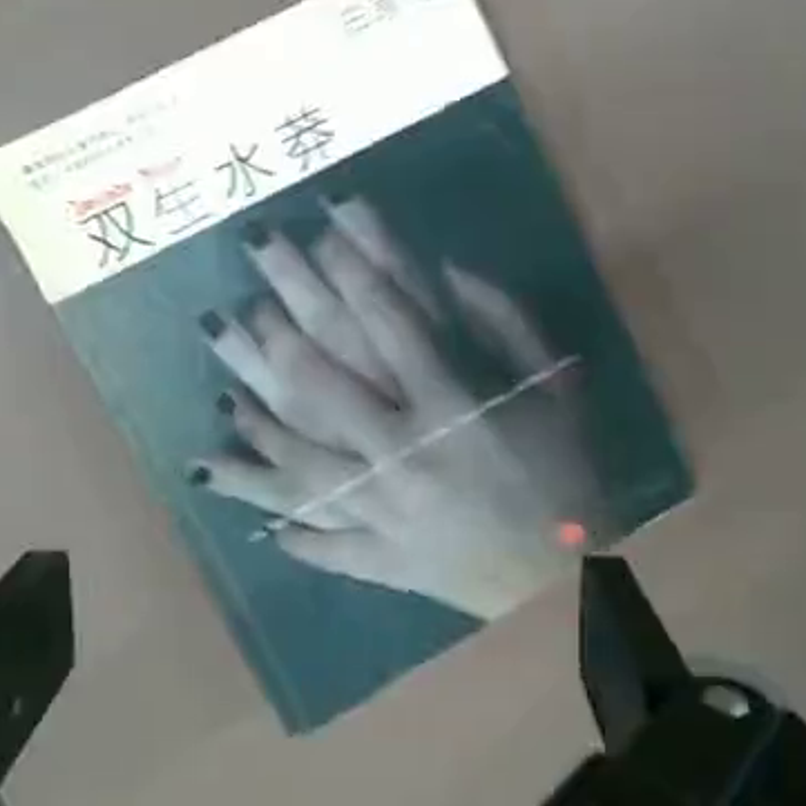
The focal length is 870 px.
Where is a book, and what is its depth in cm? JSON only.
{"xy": [311, 262], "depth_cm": 28.2}
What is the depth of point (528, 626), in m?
0.328
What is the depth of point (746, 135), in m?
0.302
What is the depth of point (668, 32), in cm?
29.7
